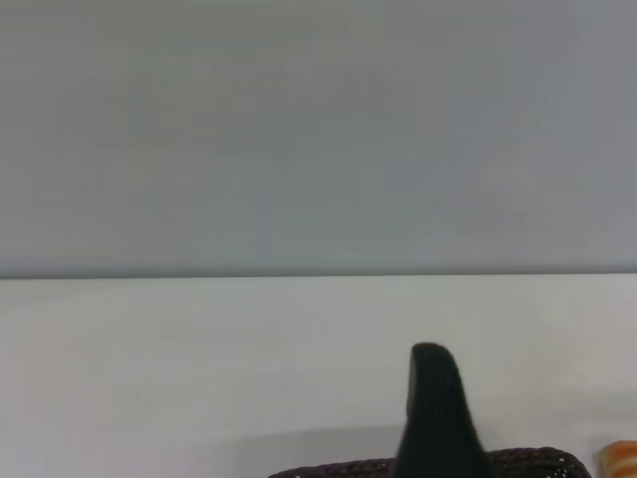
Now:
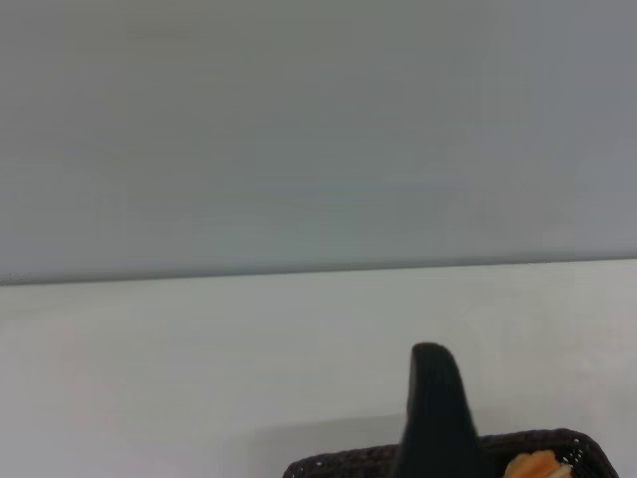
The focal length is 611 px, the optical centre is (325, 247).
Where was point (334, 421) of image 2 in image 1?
[315, 432]
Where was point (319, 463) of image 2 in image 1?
[298, 476]
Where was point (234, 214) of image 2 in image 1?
[220, 216]
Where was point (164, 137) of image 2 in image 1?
[150, 134]
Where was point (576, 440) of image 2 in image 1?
[561, 459]
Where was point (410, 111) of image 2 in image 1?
[404, 118]
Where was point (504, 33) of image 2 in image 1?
[502, 42]
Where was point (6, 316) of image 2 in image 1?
out of view
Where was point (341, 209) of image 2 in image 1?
[330, 215]
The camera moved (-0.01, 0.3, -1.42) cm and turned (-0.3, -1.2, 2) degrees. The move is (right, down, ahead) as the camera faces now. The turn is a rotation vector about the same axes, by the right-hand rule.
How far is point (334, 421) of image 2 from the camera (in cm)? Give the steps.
Match in image 1: (315, 432)
Lens distortion: small
With the camera's turn undone = (315, 432) rotated by (0.3, 1.2, -2) degrees = (334, 429)
Parallax in y = 429 - 421 = 8 px, too small to triangulate
Estimated depth ≈ 64.6 cm
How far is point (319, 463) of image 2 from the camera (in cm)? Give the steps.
Match in image 1: (298, 476)
Lens distortion: small
With the camera's turn undone = (298, 476) rotated by (0.3, 1.2, -2) degrees = (319, 473)
Parallax in y = 473 - 463 = 10 px
Pixels from centre = 473 - 247 = 226 px
Depth = (focal length * move down - pixels from centre * move ahead) / parallax = (611 * 0.3 - 226 * (-1.42)) / 10 = (183.3 - (-320.92)) / 10 = 504.22 / 10 = 50.4 cm
